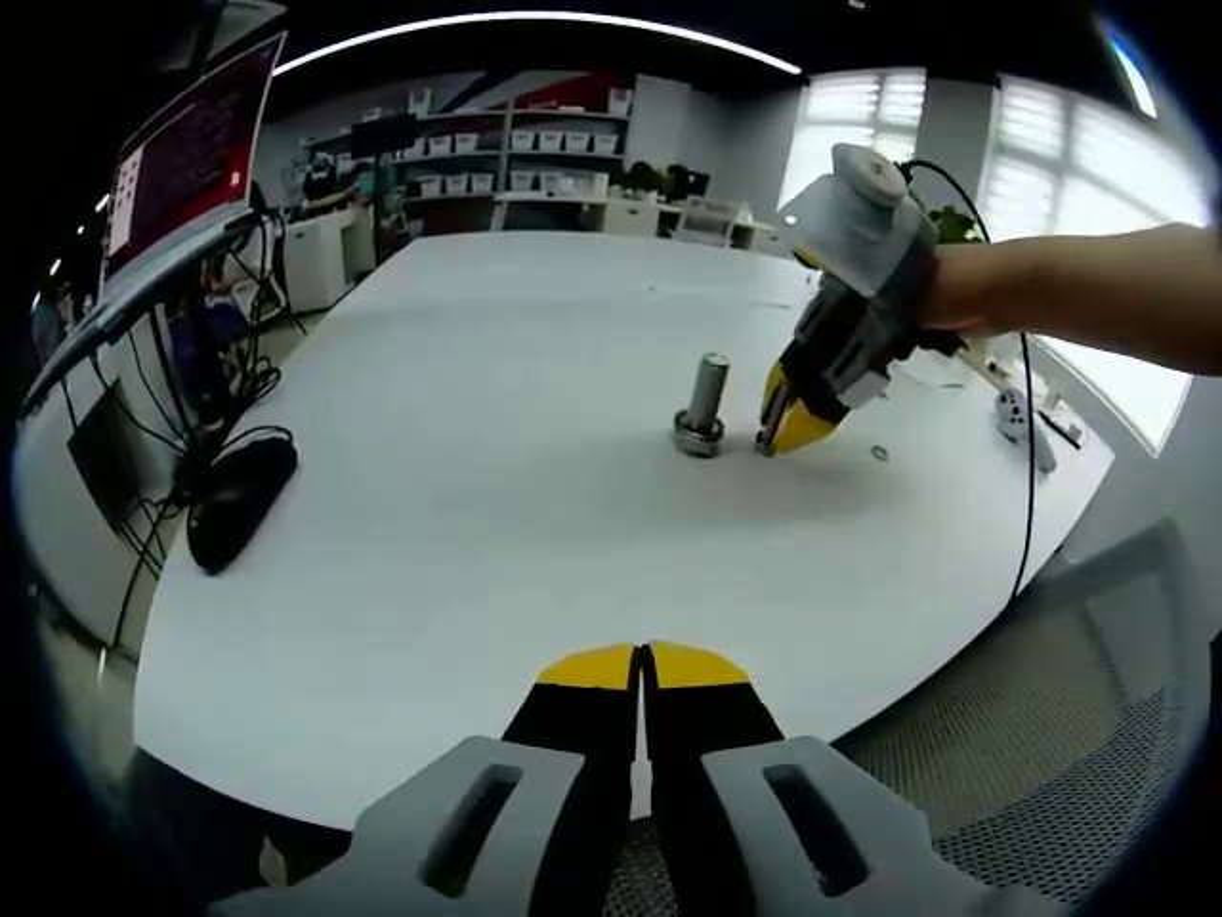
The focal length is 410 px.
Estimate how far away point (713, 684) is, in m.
0.084
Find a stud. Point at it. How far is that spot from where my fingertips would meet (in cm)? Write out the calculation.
Where the fingertips would meet: at (625, 621), depth ≈ 12.4 cm
Stud: at (709, 392), depth ≈ 25.6 cm
Forward = object depth - fingertip depth = 25.6 - 12.4 = 13.2 cm
Right of the fingertips ≈ 5.2 cm
Down from the fingertips ≈ -9.7 cm
Distance = √(forward² + right² + down²) = √(13.2² + 5.2² + (-9.7)²) = 17.2 cm
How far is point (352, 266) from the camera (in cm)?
294.2
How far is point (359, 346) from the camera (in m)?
0.355
